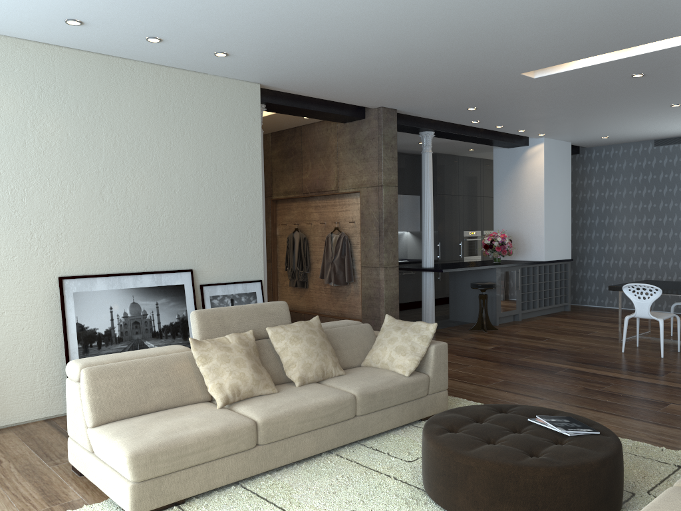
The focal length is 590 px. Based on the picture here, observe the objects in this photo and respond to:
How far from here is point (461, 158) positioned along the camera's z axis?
473 inches

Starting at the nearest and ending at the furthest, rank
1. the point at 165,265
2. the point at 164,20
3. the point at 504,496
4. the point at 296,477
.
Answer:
the point at 504,496, the point at 296,477, the point at 164,20, the point at 165,265

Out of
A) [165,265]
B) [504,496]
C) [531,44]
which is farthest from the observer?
[165,265]

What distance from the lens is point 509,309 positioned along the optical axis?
928 cm

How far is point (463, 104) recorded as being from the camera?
7186 millimetres

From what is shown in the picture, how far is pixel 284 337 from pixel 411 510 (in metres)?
1.58

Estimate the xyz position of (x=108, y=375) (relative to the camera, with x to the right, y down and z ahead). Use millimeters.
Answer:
(-1372, 708, 3480)

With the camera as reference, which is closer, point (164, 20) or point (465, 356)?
point (164, 20)

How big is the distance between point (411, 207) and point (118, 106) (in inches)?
290

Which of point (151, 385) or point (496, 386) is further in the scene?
point (496, 386)

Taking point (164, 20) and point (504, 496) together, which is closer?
point (504, 496)

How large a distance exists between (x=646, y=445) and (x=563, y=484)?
5.08 feet

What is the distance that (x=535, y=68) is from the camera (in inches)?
222

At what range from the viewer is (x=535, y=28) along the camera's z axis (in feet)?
14.8

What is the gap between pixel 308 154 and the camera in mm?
8304

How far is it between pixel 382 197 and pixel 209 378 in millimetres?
4085

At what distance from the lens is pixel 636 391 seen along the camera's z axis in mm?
5278

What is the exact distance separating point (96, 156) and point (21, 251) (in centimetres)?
98

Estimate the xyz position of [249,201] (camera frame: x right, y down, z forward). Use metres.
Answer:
(-0.92, -0.54, 5.98)

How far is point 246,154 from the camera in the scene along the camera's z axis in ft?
19.5

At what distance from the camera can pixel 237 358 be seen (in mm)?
3850

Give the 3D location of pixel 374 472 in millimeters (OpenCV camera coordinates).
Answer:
(205, 1298, 3525)

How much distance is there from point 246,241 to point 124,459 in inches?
127
